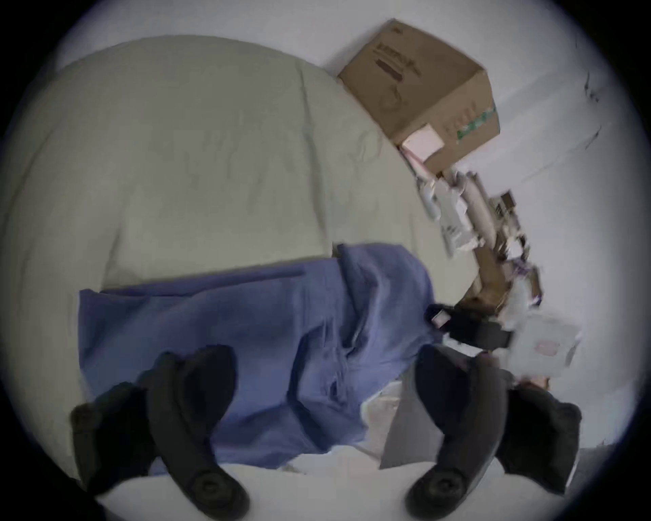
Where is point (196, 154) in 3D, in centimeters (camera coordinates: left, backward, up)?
(14.6, -16.4, 12.1)

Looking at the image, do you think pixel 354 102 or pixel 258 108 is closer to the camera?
pixel 258 108

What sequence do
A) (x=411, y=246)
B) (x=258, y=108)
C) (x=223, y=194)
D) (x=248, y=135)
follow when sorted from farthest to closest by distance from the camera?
(x=411, y=246) → (x=258, y=108) → (x=248, y=135) → (x=223, y=194)

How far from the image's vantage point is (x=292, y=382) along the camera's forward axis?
0.140 meters

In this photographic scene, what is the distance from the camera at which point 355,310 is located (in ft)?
0.655

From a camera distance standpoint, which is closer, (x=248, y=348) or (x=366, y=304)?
(x=248, y=348)

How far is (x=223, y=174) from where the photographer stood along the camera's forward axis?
0.178 m

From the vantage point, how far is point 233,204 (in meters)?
0.176

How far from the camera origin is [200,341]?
0.364 feet

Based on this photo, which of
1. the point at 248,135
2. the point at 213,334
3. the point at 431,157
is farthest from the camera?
the point at 431,157

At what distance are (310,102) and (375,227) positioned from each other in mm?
355

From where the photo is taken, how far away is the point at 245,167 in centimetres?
19.8

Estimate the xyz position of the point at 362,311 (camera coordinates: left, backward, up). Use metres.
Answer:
(-0.038, -0.193, -0.052)

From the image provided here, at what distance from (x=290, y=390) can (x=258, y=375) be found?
1.32 inches

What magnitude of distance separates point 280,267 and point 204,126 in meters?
0.216

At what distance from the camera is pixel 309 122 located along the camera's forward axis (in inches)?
12.48

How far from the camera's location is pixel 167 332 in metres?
0.097

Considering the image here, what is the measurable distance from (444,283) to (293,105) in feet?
1.754

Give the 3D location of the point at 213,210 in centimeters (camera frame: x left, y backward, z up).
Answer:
(10.7, -16.1, 4.8)

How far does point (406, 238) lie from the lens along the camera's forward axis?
1.188 ft

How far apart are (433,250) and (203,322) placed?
1.620 ft

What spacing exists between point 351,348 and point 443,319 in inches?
5.69

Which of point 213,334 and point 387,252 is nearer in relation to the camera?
point 213,334
